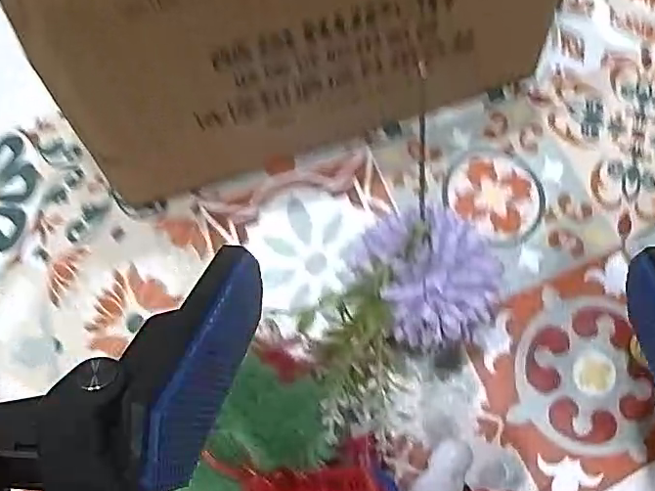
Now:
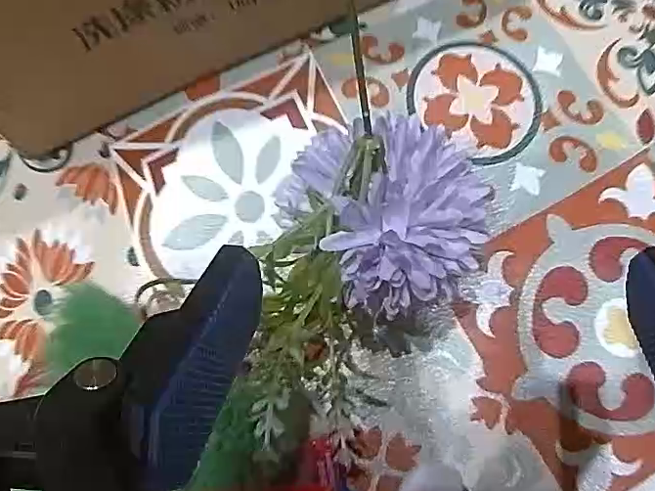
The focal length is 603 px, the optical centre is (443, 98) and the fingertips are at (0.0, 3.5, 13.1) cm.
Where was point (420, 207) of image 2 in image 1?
[453, 271]
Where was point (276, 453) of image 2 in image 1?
[335, 441]
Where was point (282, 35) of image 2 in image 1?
[345, 131]
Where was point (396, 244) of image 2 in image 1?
[435, 296]
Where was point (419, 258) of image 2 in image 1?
[451, 308]
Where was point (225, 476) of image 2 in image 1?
[295, 455]
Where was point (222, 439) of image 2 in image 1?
[294, 427]
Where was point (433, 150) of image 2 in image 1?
[464, 232]
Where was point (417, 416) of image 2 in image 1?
[435, 428]
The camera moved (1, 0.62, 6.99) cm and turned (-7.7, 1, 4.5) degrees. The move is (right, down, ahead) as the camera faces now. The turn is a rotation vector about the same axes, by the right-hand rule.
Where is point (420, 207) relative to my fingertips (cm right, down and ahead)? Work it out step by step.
Match in image 1: (453, 271)
Lens distortion: small
Without the rotation = (453, 271) rotated by (7.7, -1, -4.5) degrees = (452, 185)
Parallax in x = 452 - 420 = 32 px
Pixels from centre = 452 - 443 = 9 px
Depth = (focal length * move right - pixels from centre * move ahead) / parallax = (603 * 1 - 9 * 6.99) / 32 = (603 - 62.91) / 32 = 540.09 / 32 = 16.9 cm
Right of the camera = (x - centre x) * depth / focal length = (420 - 443) * 16.9 / 603 = -0.6 cm
Down from the camera = (y - centre y) * depth / focal length = (207 - 98) * 16.9 / 603 = 3.1 cm
From the fingertips = (right, down, depth) - fingertips = (-0.6, 3.1, 16.9) - (0.0, 3.5, 13.1) = (-0.6, -0.4, 3.8) cm
Is that point where the fingertips would close? no
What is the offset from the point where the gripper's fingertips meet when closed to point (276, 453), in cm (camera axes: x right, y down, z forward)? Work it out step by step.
Match in image 1: (335, 441)
Lens distortion: large, but it mostly cancels out here
Without the rotation = (335, 441) rotated by (7.7, -1, -4.5) degrees = (354, 349)
Parallax in y = 349 - 453 = -104 px
Pixels from centre = 349 - 98 = 251 px
Depth = (focal length * move down - pixels from centre * move ahead) / parallax = (603 * 0.62 - 251 * 6.99) / (-104) = (373.86 - 1754.49) / (-104) = -1380.63 / (-104) = 13.3 cm
Right of the camera ~ -4.4 cm
Down from the camera ~ 9.2 cm
From the fingertips = (right, down, depth) - fingertips = (-4.4, 9.2, 13.3) - (0.0, 3.5, 13.1) = (-4.4, 5.7, 0.2) cm
Is that point where the fingertips would close? no
